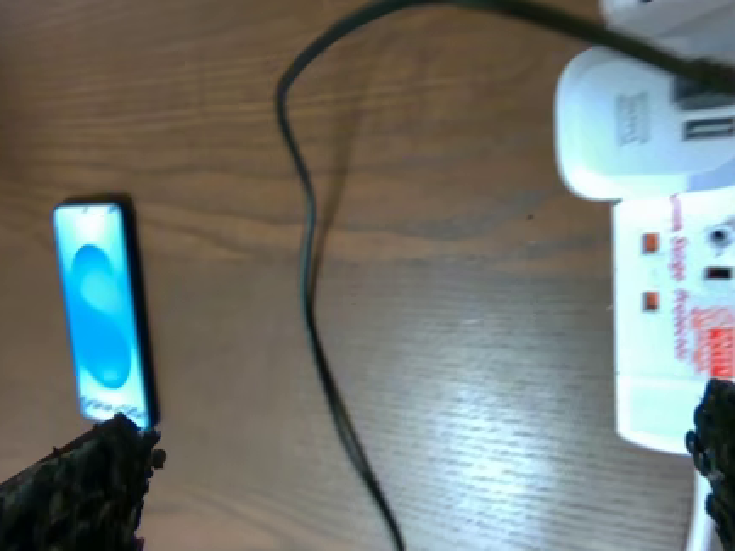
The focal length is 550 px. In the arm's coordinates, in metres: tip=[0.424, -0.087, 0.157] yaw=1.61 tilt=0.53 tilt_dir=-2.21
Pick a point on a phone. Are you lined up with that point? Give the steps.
Phone: pixel (90, 219)
Spot straight below the gripper: (555, 288)
Gap right in the picture ≈ -0.299 m
Gap up in the picture ≈ 0.023 m
Picture right, in the arm's axes = (cos(yaw), sin(yaw)) = (cos(1.61), sin(1.61)) = (-0.039, 0.999)
Picture up, in the arm's axes = (-sin(yaw), cos(yaw)) = (-0.999, -0.039)
Move = gap right * picture right + gap up * picture up = -0.299 * (-0.039, 0.999) + 0.023 * (-0.999, -0.039) = (-0.011, -0.300) m
Goal = tip + move = (0.424, -0.087) + (-0.011, -0.300) = (0.413, -0.387) m
Length of the move = sqrt((-0.011)^2 + (-0.300)^2) = 0.300 m
Lined up (within 0.02 m)? 0.300 >= 0.02, so no
